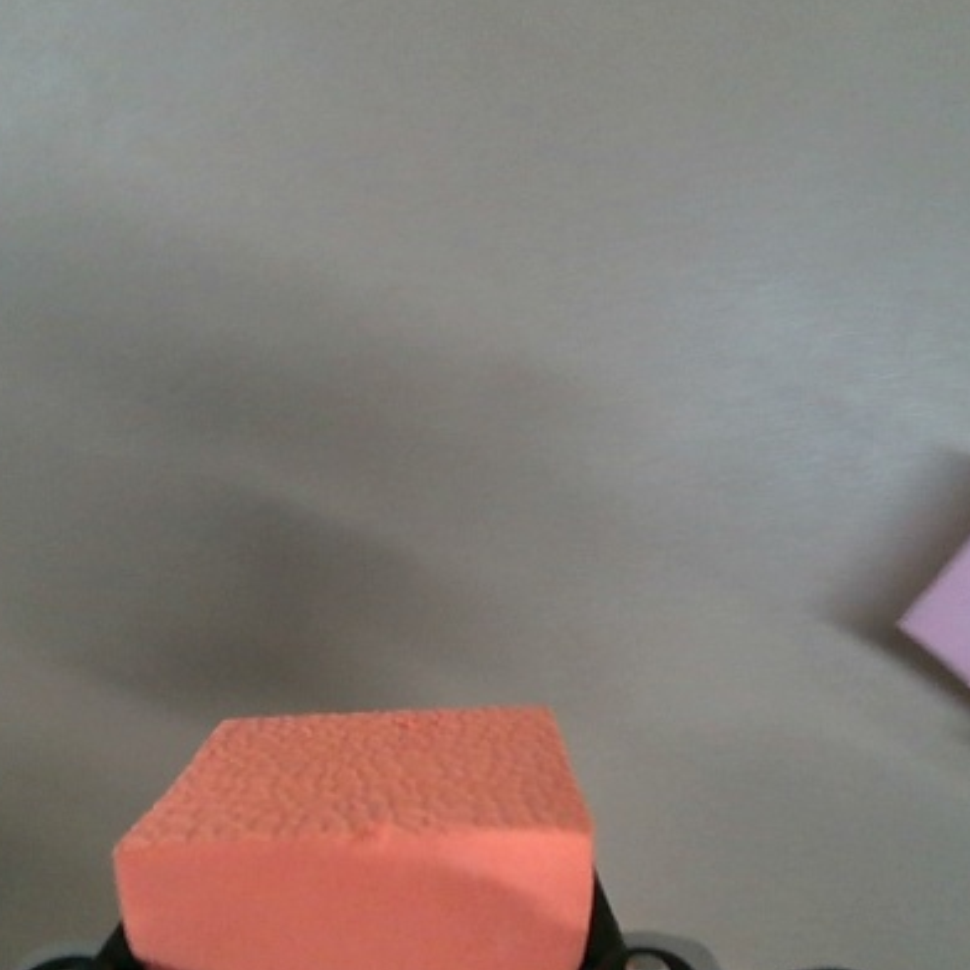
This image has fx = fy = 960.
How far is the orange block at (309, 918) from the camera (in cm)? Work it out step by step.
Actual size ≈ 5.9 cm
Edge pixels: (127, 925), (589, 909)
Size in the image = sqrt((589 - 127)^2 + (925 - 909)^2) = 462 px
Depth = focal length * actual size / size in the image = 960 * 5.9 / 462 = 12.3 cm
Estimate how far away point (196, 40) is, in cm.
29.8
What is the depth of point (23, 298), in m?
0.317
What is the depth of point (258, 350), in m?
0.311
